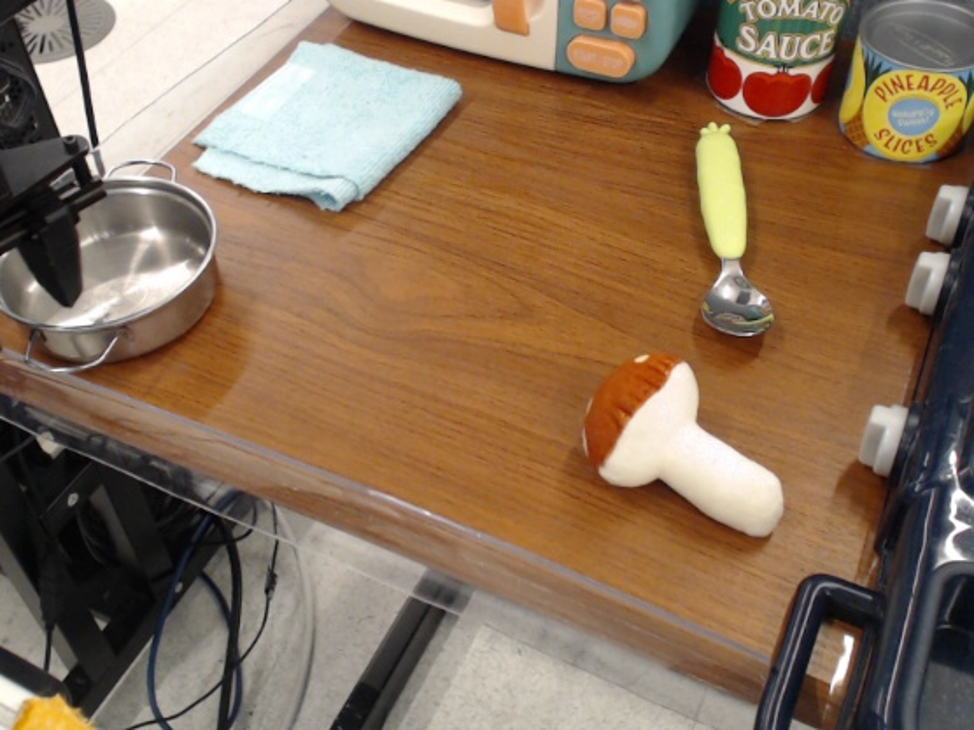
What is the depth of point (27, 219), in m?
0.423
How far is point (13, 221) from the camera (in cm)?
42.1
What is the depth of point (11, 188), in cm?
40.7
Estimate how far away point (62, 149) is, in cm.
42.4
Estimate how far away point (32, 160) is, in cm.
41.9
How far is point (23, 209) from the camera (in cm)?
42.6
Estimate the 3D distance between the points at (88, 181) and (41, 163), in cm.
2.4
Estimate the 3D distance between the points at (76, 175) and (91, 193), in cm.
1.0
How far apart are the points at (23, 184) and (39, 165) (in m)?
0.012
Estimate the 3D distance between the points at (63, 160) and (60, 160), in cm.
0.1
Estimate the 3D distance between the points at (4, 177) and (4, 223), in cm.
2.8
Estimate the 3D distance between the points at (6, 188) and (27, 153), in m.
0.027
